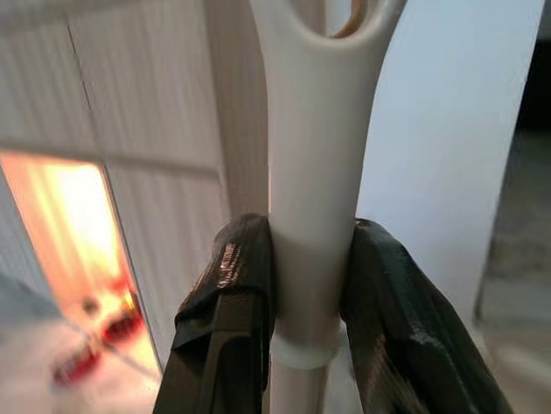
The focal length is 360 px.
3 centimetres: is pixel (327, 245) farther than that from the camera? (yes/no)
Yes.
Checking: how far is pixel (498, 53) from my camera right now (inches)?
Approximately 31 inches.
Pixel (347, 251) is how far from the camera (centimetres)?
8 centimetres.
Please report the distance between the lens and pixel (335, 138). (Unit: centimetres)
7 centimetres from the camera.
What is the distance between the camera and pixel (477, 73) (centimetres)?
Approximately 82 centimetres.
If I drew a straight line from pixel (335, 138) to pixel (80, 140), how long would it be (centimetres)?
Around 98 centimetres.
